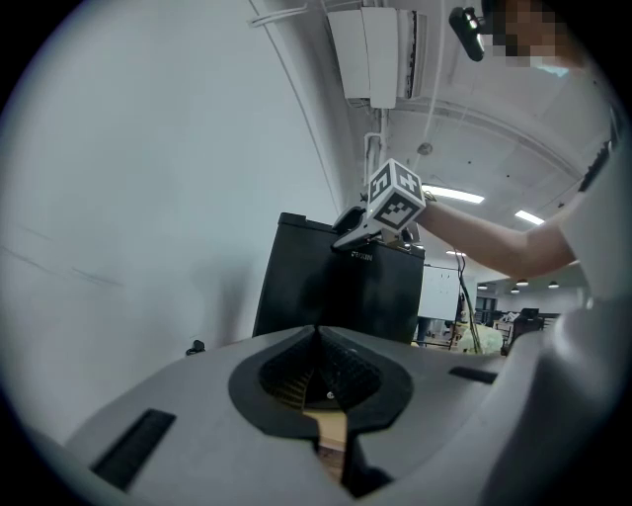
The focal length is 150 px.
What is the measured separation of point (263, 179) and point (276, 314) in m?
0.603

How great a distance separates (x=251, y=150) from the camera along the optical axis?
52.6 cm

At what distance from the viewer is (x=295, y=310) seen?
1.057 ft

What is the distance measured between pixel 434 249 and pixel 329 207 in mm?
4631

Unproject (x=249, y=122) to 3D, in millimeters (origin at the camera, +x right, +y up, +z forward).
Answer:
(-276, 536, 466)

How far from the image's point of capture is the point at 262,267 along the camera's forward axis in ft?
2.420

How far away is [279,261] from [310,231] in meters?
0.100

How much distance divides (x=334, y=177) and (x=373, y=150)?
66.0 cm

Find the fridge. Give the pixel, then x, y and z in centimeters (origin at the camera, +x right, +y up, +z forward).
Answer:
[330,295], at (3.1, -10.0, 33.4)

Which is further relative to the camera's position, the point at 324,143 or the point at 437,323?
the point at 437,323

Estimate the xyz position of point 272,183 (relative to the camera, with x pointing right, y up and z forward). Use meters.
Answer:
(-0.228, 0.354, 0.708)

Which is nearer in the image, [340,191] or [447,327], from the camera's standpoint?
[340,191]

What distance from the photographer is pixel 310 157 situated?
108.1cm

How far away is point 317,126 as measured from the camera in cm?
111.4

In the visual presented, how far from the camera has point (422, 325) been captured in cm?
325.8

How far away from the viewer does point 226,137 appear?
1.316ft

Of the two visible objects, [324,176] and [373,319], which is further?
[324,176]

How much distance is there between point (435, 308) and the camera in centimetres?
222.9
